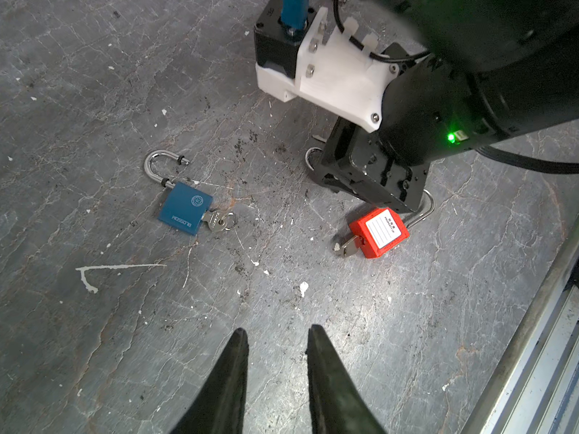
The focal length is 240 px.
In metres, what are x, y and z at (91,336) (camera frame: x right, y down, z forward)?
(-0.157, 0.088, 0.190)

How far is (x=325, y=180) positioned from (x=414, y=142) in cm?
10.4

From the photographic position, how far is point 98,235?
20.4 cm

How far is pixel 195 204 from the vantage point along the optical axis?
0.214m

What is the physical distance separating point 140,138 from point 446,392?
1.230ft

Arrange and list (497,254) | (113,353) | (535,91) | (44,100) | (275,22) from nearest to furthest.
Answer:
(535,91), (275,22), (113,353), (44,100), (497,254)

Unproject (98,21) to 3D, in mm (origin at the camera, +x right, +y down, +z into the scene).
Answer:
(-204, -195, 241)

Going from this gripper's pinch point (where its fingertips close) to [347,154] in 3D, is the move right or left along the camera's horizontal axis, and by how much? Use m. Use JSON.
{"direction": "right", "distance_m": 0.043}

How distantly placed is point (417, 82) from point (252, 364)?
0.229 m

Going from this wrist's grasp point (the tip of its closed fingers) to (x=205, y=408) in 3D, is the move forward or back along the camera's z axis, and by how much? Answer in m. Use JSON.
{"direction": "back", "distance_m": 0.036}

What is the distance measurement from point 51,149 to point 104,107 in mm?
58

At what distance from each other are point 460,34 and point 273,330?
220 millimetres

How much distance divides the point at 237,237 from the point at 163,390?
0.128 metres

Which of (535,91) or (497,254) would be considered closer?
(535,91)

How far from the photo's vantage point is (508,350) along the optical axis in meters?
0.279

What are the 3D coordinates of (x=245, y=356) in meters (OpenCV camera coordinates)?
(-0.017, 0.048, 0.092)

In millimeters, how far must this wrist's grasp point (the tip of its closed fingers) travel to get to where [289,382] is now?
150

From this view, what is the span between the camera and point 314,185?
26.1 centimetres

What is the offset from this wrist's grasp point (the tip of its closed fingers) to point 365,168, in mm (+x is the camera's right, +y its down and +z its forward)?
(54, -76, 63)

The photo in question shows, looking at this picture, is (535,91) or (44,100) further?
(44,100)

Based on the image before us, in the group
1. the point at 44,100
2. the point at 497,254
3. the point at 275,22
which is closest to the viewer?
the point at 275,22

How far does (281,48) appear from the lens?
143 millimetres

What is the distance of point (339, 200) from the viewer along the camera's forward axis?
0.265m

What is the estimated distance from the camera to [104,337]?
192mm

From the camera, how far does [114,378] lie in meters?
0.189

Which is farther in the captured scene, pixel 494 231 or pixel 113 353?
pixel 494 231

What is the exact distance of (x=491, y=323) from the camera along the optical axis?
278 mm
